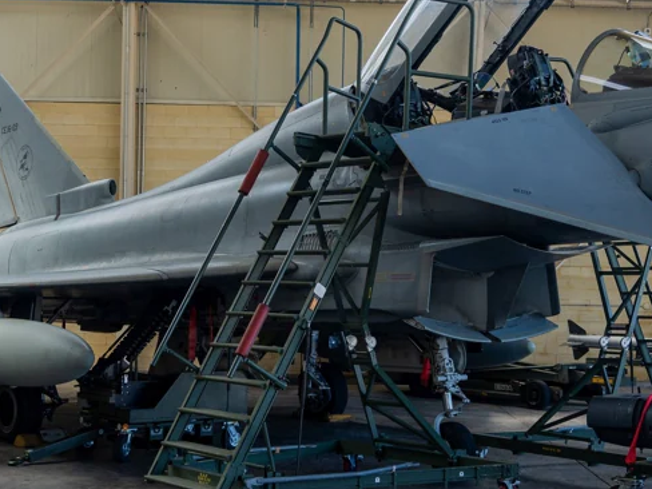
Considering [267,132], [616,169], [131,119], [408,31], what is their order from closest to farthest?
[616,169]
[408,31]
[267,132]
[131,119]

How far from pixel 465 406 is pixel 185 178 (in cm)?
488

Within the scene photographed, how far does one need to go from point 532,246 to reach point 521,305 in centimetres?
71

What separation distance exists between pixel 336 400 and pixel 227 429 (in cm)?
391

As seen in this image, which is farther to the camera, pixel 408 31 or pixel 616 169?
pixel 408 31

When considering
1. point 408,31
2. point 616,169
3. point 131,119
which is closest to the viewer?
point 616,169

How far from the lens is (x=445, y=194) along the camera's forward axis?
22.1 ft

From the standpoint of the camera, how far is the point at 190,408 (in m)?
6.38

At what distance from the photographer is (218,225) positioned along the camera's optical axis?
29.6 ft

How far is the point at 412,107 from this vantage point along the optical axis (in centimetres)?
704

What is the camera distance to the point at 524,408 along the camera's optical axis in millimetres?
12726

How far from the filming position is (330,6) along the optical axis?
18.3m

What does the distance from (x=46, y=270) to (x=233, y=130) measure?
25.2ft

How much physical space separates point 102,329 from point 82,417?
241 centimetres

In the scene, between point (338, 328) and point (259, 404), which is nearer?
point (259, 404)

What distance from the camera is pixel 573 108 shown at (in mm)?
6460

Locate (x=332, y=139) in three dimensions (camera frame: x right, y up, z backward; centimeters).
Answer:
(6, 81, -738)

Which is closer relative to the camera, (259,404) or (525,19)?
(259,404)

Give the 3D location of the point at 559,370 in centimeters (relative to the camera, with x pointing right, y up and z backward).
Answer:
(323, -175, -1260)

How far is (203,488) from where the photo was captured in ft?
19.3

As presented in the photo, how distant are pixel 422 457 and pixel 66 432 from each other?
5.37 m

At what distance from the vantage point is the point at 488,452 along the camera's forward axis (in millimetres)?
9170

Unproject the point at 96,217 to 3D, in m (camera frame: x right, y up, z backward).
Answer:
(-2.58, 0.29, -10.85)
